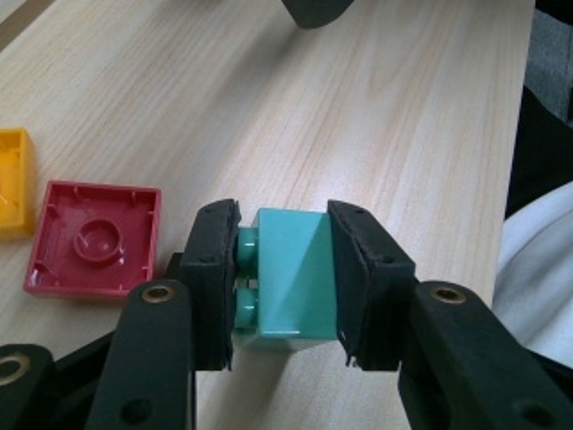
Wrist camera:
Relative to the camera, the teal block seen at (287, 273) sits at a depth of 3.2 inches.
The z-distance from the camera to the red tile seen at (95, 240) is 4.2 inches.
The distance between the camera and the spot at (140, 325) comes out to 2.3 inches.
The range from the camera to the spot at (432, 120) is 6.7 inches.
